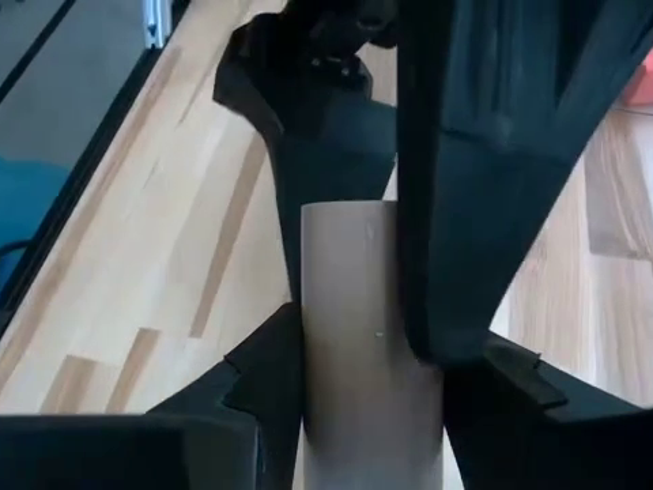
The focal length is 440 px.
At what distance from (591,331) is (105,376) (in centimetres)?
28.3

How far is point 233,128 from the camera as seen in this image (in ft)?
1.169

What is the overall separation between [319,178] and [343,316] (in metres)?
0.058

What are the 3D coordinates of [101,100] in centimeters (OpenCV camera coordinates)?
(-89.5, -57.6, 175.3)

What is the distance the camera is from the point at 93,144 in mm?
372

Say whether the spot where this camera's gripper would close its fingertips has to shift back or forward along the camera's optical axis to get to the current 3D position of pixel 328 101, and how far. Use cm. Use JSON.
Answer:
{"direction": "forward", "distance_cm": 2.6}

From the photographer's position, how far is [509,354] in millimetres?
77

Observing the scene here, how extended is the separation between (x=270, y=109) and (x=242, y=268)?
17.8 centimetres

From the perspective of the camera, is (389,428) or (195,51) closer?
(389,428)

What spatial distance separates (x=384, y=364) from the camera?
3.19 inches

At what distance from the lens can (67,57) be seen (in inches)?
76.39

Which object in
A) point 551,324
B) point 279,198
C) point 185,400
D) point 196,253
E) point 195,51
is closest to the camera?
point 185,400

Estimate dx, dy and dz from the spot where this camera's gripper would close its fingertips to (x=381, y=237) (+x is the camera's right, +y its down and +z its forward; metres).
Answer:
(-0.001, -0.020, -0.030)

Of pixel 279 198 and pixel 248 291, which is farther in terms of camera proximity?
pixel 248 291

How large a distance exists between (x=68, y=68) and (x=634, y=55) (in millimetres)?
2284

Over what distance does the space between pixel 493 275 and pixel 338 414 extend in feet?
0.125

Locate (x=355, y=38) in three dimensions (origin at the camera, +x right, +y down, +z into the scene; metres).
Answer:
(0.008, -0.060, 0.128)

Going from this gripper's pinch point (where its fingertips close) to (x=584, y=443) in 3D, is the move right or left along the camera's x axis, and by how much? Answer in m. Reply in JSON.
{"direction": "right", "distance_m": 0.019}

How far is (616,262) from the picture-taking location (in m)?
0.253

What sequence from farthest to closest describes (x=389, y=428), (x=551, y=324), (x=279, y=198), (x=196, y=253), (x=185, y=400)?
(x=196, y=253)
(x=551, y=324)
(x=279, y=198)
(x=389, y=428)
(x=185, y=400)

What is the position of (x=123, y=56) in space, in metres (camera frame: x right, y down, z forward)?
(-0.868, -0.804, 1.880)

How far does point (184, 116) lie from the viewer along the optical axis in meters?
0.373

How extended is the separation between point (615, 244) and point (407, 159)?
24.9 cm

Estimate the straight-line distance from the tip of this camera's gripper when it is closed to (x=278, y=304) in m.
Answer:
0.172

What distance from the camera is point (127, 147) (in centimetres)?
36.5

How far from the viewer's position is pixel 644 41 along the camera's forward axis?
6.9cm

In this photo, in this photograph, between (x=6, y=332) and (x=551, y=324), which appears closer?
(x=551, y=324)
